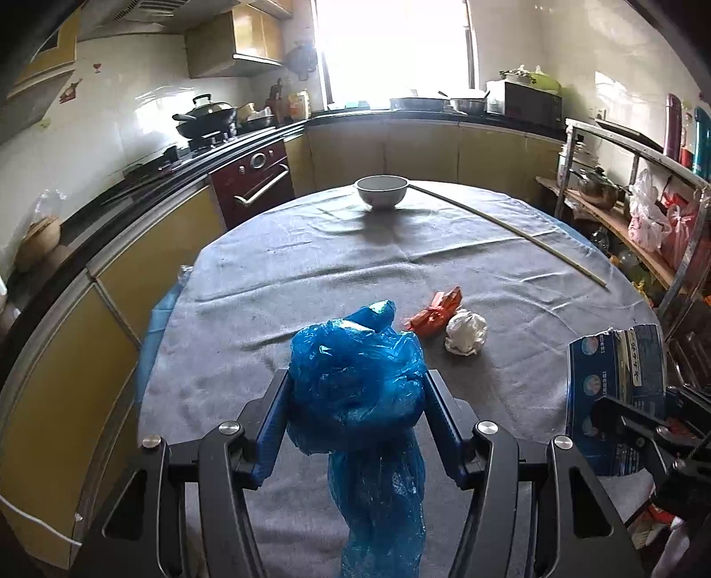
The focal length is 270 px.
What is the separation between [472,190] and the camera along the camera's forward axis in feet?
2.09

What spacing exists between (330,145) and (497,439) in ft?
5.26

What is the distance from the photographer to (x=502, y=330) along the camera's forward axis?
0.29 m

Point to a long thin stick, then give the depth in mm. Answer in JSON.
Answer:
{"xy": [511, 227], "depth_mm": 467}

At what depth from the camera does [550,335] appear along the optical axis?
0.898ft

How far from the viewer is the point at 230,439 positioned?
6.9 cm

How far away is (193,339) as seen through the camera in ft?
1.06

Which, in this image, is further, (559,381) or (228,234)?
(228,234)

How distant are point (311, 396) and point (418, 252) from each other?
14.49 inches

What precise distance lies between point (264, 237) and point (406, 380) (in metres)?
0.49

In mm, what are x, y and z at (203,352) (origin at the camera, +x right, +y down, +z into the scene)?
(-192, 59, 306)

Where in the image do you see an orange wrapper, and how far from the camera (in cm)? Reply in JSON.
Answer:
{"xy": [433, 313], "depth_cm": 29.0}

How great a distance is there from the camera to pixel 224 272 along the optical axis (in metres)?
0.44

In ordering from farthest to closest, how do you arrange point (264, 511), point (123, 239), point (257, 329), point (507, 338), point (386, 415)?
point (123, 239), point (257, 329), point (507, 338), point (264, 511), point (386, 415)

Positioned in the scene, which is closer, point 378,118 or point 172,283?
point 172,283

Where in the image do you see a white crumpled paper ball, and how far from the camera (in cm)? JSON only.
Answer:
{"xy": [465, 332], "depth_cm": 25.8}

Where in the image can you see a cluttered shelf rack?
(630, 196)

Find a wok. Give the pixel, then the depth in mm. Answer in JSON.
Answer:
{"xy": [205, 117], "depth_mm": 786}

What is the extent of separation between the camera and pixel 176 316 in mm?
356

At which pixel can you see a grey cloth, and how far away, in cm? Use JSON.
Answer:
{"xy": [310, 275], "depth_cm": 40.2}

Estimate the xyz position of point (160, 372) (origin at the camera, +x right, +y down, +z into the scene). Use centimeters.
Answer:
(-25.0, 8.6, 27.9)

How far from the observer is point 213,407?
248 millimetres

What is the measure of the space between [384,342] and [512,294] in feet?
1.02
